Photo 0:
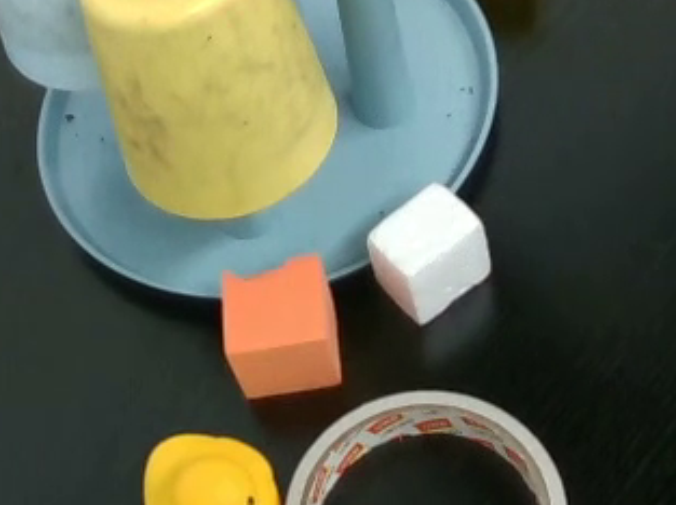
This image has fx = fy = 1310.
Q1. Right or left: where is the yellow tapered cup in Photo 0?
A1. left

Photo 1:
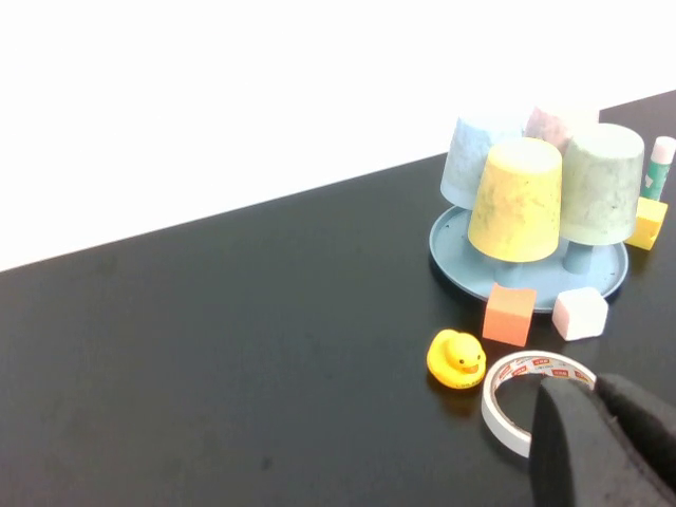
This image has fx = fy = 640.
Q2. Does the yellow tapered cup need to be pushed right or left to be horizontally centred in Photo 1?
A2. left

